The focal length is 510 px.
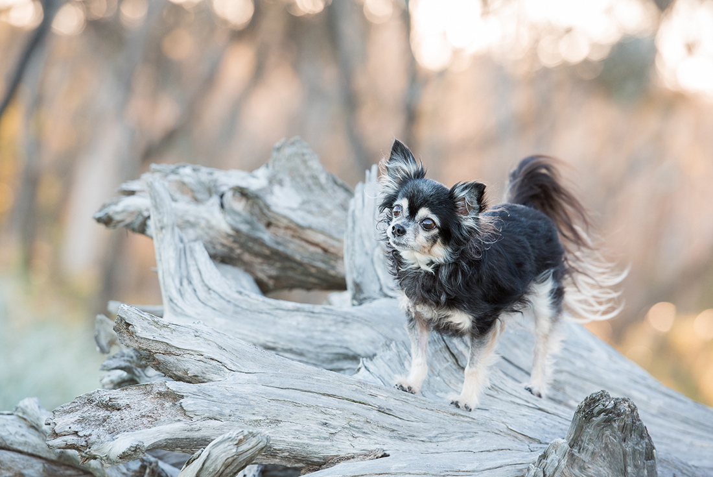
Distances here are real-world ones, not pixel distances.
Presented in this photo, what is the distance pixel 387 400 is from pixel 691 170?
9.59 m

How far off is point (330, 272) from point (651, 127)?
318 inches

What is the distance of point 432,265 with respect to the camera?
290cm

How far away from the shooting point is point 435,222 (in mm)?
2811

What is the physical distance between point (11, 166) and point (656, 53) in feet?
38.0

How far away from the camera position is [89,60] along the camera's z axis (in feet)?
30.8

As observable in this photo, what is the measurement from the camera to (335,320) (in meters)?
3.60

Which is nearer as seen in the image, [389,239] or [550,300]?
[389,239]

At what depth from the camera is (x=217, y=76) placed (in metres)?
9.92

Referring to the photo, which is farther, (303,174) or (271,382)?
(303,174)

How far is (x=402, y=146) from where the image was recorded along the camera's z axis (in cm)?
316

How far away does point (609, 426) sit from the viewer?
2.21 metres

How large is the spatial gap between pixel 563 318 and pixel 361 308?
4.74 ft

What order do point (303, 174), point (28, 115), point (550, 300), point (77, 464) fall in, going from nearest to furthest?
point (77, 464) → point (550, 300) → point (303, 174) → point (28, 115)

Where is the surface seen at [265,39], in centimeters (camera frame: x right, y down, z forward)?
(-181, -395, 1018)

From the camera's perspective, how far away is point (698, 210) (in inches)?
379

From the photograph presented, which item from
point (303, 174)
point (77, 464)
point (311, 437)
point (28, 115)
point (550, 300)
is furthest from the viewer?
point (28, 115)

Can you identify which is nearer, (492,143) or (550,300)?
(550,300)

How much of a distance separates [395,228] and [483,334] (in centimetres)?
82

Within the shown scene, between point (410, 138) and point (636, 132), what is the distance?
4.32 m

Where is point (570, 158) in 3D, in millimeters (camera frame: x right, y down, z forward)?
(4187, -1571, 10023)

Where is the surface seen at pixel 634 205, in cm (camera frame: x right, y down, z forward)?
(535, -64, 988)

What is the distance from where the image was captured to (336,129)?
1028 cm
